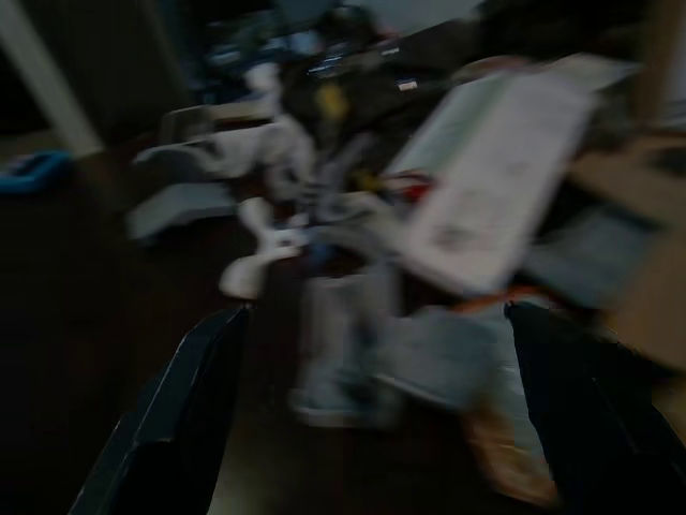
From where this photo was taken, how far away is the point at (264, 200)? 14.3 inches
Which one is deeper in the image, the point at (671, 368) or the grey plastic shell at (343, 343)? The grey plastic shell at (343, 343)
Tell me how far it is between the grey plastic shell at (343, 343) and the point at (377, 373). 1.0 inches
